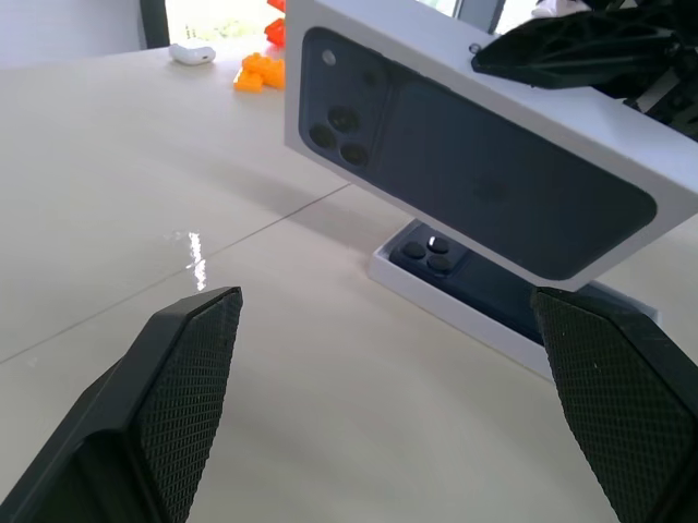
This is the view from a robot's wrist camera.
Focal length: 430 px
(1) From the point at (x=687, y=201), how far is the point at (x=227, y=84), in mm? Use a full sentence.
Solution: The real-world distance between the point at (x=687, y=201) and the point at (x=227, y=84) is approximately 482 millimeters.
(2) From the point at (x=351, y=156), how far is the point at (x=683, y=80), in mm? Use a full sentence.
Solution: The real-world distance between the point at (x=351, y=156) and the point at (x=683, y=80) is approximately 142 millimeters.
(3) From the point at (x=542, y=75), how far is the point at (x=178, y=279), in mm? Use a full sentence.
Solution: The real-world distance between the point at (x=542, y=75) and the point at (x=178, y=279) is approximately 221 millimeters.
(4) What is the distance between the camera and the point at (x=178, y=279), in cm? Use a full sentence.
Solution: The z-distance from the camera to the point at (x=178, y=279) is 26.4 centimeters.
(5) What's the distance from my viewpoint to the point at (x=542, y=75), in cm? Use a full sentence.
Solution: The range from the camera to the point at (x=542, y=75) is 15.0 centimeters.
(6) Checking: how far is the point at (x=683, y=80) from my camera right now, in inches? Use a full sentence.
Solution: From the viewpoint of this photo, the point at (x=683, y=80) is 6.0 inches away.
